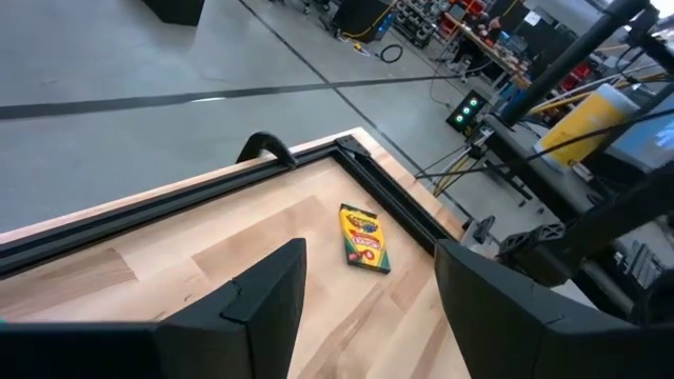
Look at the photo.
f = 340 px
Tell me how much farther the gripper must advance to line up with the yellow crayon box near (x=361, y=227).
15.0 in.

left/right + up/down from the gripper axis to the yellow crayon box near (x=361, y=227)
0.9 in to the right, 6.9 in down.

